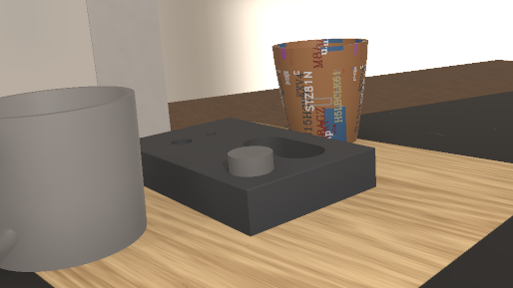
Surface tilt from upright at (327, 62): 5°
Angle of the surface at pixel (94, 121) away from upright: 1°
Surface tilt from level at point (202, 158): 0°
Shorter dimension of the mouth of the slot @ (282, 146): 3.6 centimetres
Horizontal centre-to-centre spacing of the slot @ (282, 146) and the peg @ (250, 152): 5.5 centimetres
